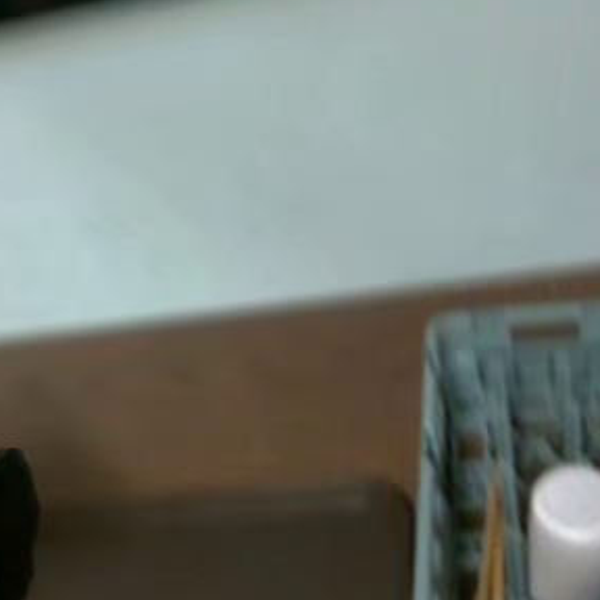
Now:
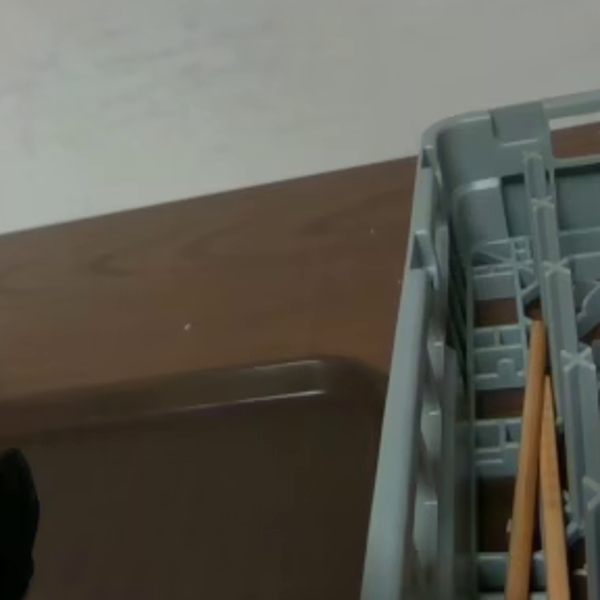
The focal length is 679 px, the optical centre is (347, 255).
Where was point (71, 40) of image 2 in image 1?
[158, 206]
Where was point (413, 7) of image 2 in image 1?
[416, 194]
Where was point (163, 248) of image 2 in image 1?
[229, 365]
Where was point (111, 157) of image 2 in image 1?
[182, 285]
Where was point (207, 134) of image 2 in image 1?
[257, 272]
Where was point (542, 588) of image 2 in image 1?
out of view
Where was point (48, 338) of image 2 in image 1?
[157, 443]
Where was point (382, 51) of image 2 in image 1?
[392, 221]
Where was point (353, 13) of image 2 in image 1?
[371, 197]
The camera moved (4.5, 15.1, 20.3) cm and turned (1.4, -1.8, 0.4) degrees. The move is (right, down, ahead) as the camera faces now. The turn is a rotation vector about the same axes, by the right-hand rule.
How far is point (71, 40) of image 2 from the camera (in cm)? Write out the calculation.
In image 1: (158, 206)
Lens distortion: small
Corrected for the turn = (158, 206) rotated by (-1.4, 1.8, -0.4) degrees = (181, 224)
Disparity in y = 224 - 40 = 184 px
Pixels from centre = 224 - 255 = -31 px
Depth = (focal length · move down - pixels from centre · move ahead) / disparity = (679 · 15.1 - (-31) · 20.3) / 184 = (10252.9 - (-629.3)) / 184 = 10882.2 / 184 = 59.1 cm
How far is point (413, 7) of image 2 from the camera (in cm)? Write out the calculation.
In image 1: (416, 194)
Lens distortion: small
Corrected for the turn = (416, 194) rotated by (-1.4, 1.8, -0.4) degrees = (437, 210)
Disparity in y = 210 - 7 = 203 px
Pixels from centre = 210 - 255 = -45 px
Depth = (focal length · move down - pixels from centre · move ahead) / disparity = (679 · 15.1 - (-45) · 20.3) / 203 = (10252.9 - (-913.5)) / 203 = 11166.4 / 203 = 55.0 cm
